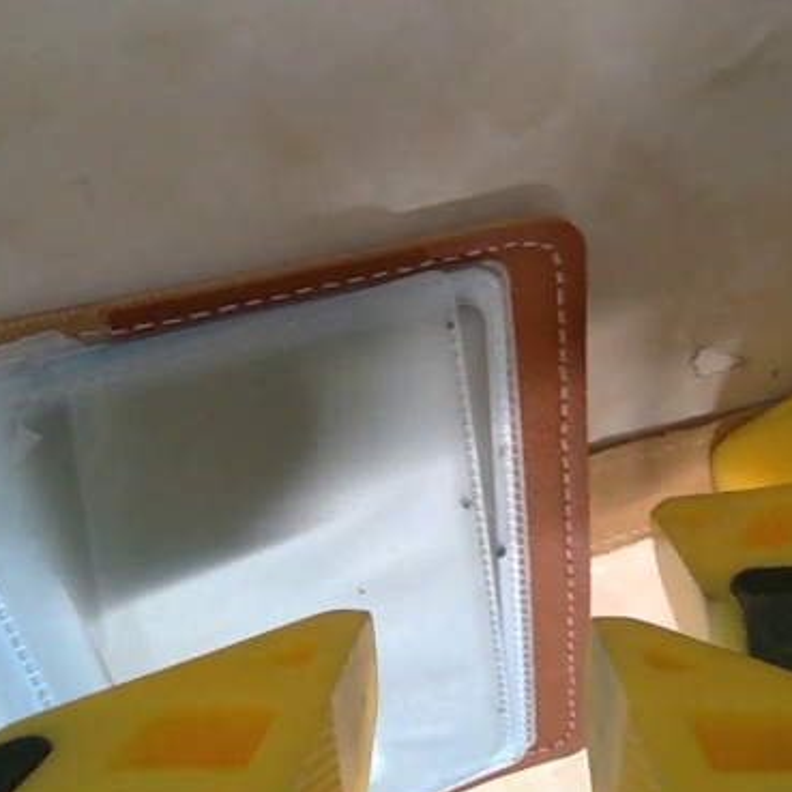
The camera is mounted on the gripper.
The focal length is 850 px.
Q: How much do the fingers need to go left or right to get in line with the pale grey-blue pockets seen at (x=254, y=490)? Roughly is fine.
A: left: 1 in
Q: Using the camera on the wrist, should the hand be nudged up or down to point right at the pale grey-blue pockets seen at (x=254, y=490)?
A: up
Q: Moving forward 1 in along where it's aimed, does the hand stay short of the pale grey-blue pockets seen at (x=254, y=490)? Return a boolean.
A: false
